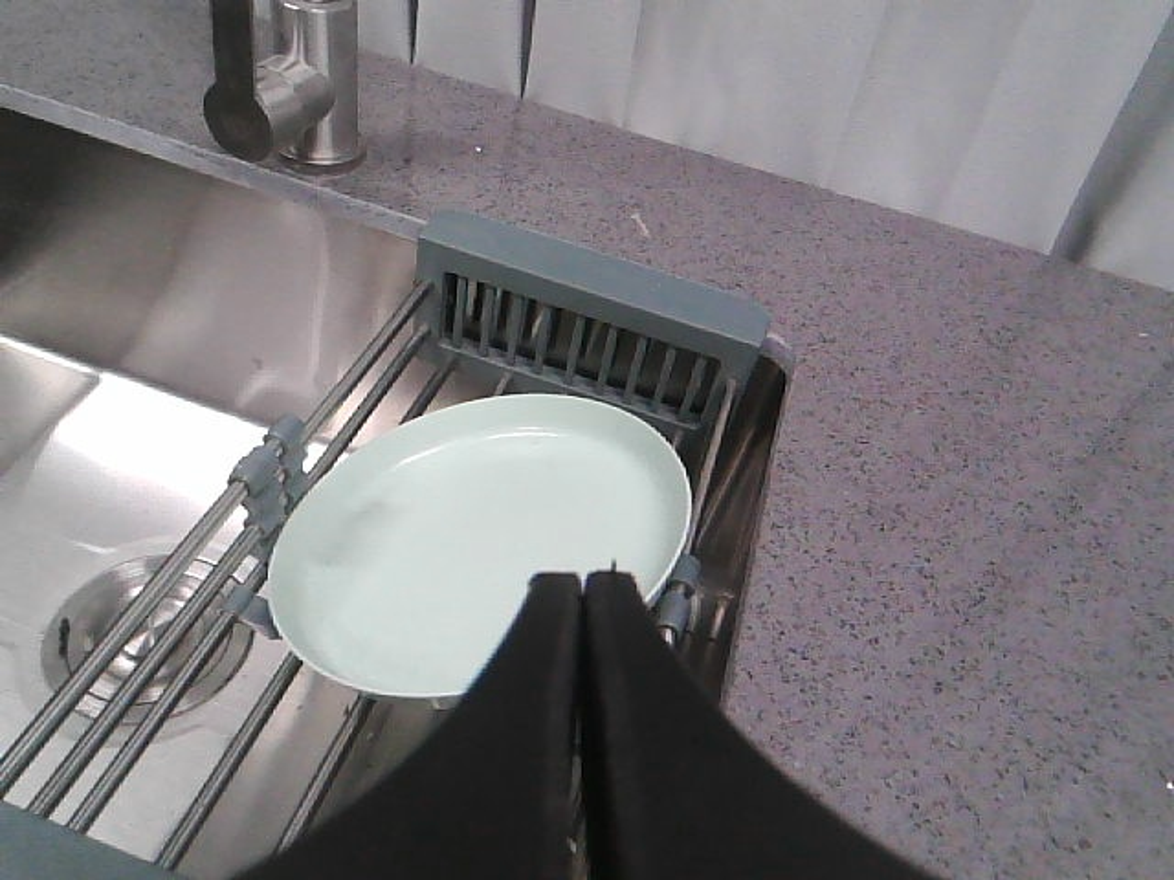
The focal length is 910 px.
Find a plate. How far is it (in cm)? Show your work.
Position in the image: (400, 567)
Edges: (281, 634), (667, 443)
Apparent size = √((667 - 281)² + (634 - 443)²) = 431 px
Actual size ≈ 18.3 cm
Distance = focal length · actual size / apparent size = 910 · 18.3 / 431 = 38.6 cm
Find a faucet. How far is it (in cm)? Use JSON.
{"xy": [290, 105], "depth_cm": 46.6}
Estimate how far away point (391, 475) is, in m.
0.450
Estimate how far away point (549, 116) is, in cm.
61.9
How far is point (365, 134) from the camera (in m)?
0.562
